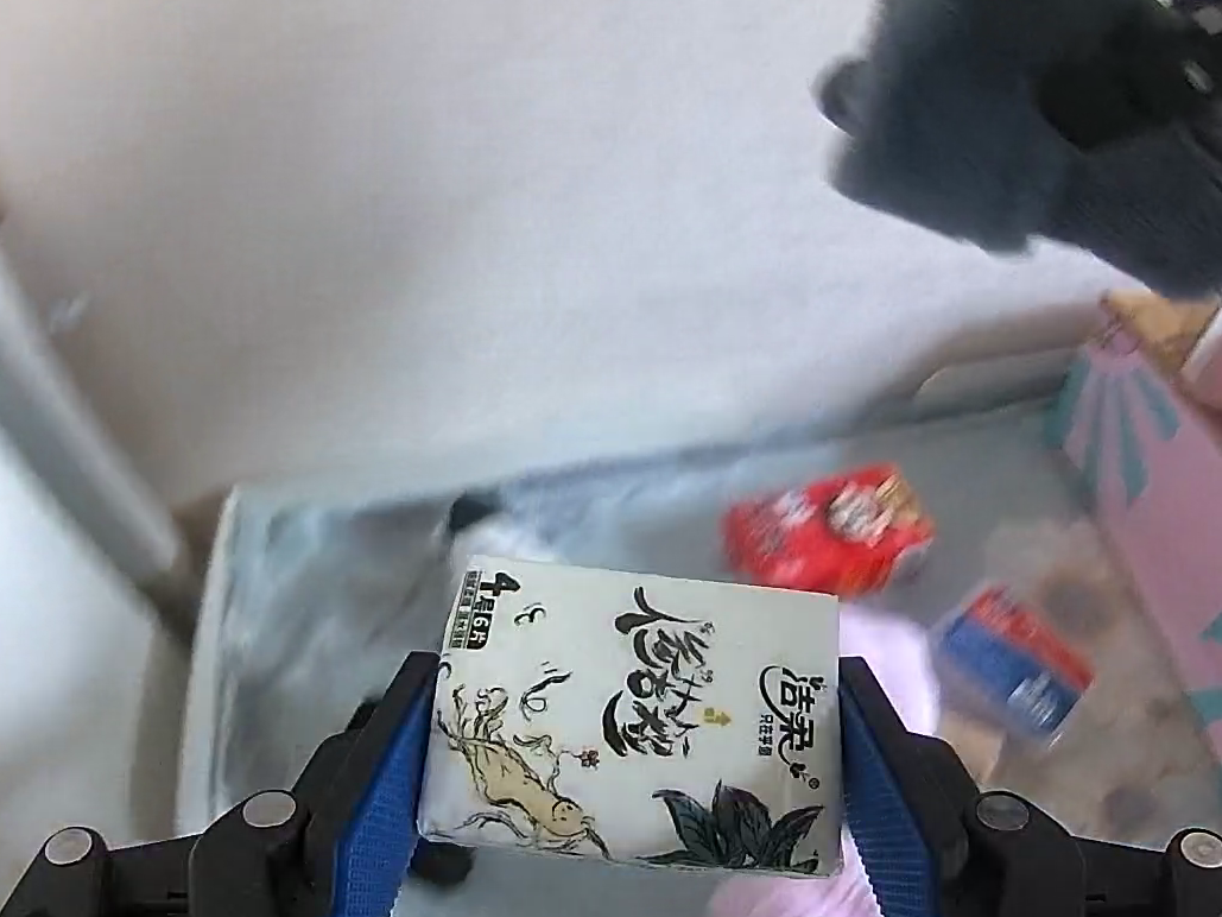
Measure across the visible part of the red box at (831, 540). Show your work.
True size: about 9.7 cm
Edges: (731, 568), (925, 514)
Size in pixels = sqrt((925 - 731)^2 + (568 - 514)^2) = 201 px
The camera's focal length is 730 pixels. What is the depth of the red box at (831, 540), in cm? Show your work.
Depth = focal length * true size / size in pixels = 730 * 9.7 / 201 = 35.2 cm
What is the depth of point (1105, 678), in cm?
29.4
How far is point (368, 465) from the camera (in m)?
0.36
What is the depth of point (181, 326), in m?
0.27
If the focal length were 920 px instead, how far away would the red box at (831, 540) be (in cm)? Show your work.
Depth = focal length * true size / size in pixels = 920 * 9.7 / 201 = 44.4 cm
